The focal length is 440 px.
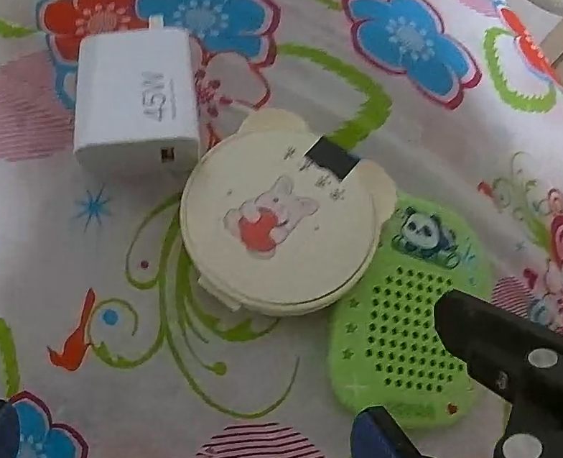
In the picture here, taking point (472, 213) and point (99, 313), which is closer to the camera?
point (99, 313)

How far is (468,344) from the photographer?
0.11 m

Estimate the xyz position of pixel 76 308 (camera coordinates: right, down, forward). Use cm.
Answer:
(-7.4, 2.8, 14.7)

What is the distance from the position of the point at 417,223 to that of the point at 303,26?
0.11m

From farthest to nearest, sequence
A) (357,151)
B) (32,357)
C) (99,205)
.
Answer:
(357,151)
(99,205)
(32,357)

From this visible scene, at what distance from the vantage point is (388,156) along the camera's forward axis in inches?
7.65

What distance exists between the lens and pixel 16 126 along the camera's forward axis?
164 mm

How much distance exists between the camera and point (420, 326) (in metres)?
0.17

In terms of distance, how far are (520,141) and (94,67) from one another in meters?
0.22

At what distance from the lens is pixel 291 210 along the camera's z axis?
162mm

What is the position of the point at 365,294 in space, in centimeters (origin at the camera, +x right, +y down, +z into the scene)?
(3.2, 2.4, 16.4)

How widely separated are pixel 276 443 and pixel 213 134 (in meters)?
0.12

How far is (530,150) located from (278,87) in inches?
5.74

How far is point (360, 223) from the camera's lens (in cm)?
16.2

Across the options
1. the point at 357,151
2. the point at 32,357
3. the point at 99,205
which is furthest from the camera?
the point at 357,151

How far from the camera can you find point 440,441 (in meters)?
0.16

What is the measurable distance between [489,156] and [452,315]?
126 mm

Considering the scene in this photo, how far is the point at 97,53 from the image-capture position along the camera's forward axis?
156 millimetres

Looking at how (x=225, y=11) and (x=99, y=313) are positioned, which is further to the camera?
(x=225, y=11)

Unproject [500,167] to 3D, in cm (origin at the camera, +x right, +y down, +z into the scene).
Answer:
(11.5, -3.4, 20.9)

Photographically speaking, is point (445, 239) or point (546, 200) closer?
point (445, 239)

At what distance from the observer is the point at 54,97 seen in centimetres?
17.2

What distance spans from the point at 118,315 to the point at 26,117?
99mm
